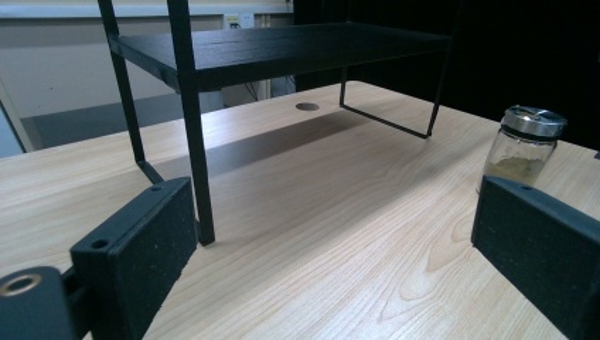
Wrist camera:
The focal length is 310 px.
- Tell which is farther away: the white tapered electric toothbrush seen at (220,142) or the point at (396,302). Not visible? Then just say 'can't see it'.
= can't see it
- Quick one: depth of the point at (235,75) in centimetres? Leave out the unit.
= 31.9
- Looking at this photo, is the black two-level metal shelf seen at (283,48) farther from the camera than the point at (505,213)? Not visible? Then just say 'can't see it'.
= Yep.
